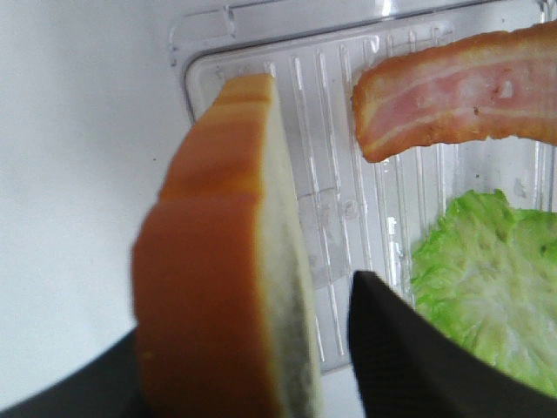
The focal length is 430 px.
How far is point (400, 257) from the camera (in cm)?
23.0
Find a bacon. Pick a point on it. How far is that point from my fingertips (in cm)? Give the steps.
Where the fingertips would meet: pixel (276, 302), depth ≈ 12.1 cm
Bacon: pixel (482, 86), depth ≈ 18.2 cm
Ahead = object depth - fingertip depth = 18.2 - 12.1 = 6.1 cm
Right of the fingertips ≈ 8.7 cm
Down from the fingertips ≈ -7.5 cm
Straight-line distance = √(ahead² + right² + down²) = √(6.1² + 8.7² + (-7.5)²) = 13.0 cm
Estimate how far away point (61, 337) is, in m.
0.196
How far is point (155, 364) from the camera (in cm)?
6.5
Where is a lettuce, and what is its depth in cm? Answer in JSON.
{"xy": [484, 267], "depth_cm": 21.5}
